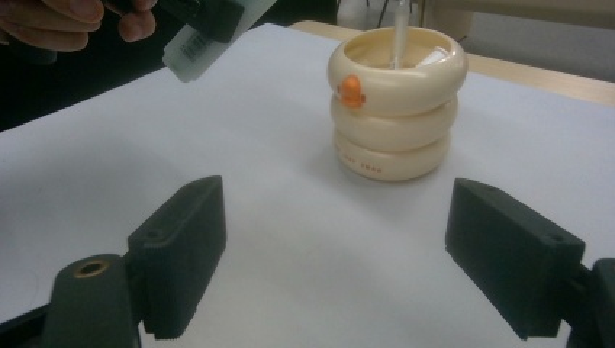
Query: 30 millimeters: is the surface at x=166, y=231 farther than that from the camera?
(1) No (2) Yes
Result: (2) Yes
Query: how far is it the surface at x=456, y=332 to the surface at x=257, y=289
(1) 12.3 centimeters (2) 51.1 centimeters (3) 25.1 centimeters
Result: (1) 12.3 centimeters
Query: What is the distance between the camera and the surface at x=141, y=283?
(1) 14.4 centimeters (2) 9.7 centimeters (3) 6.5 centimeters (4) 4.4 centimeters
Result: (3) 6.5 centimeters
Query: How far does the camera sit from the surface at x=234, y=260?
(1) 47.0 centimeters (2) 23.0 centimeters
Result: (2) 23.0 centimeters
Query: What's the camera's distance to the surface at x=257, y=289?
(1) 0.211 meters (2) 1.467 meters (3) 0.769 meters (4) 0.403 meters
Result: (1) 0.211 meters
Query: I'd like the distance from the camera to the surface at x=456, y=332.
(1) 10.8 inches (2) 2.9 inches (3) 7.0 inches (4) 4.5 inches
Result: (3) 7.0 inches
